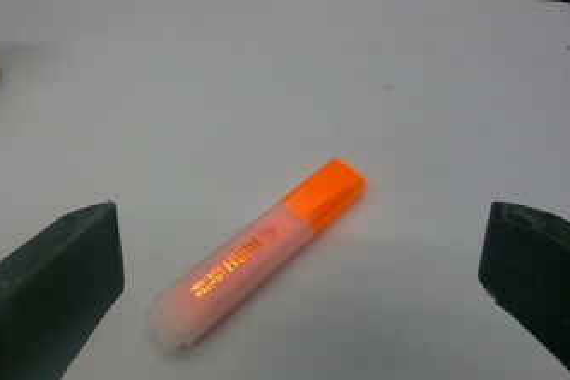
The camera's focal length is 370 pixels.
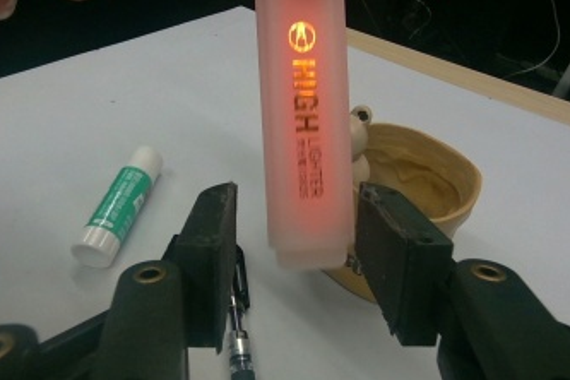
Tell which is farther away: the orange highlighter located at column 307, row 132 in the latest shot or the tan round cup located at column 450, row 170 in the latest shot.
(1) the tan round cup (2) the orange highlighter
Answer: (1) the tan round cup
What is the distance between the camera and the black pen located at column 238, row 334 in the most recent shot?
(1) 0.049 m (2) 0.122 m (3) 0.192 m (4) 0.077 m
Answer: (3) 0.192 m
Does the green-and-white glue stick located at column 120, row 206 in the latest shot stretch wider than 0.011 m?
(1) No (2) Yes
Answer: (2) Yes
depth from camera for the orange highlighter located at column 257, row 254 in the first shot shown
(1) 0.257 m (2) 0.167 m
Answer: (2) 0.167 m
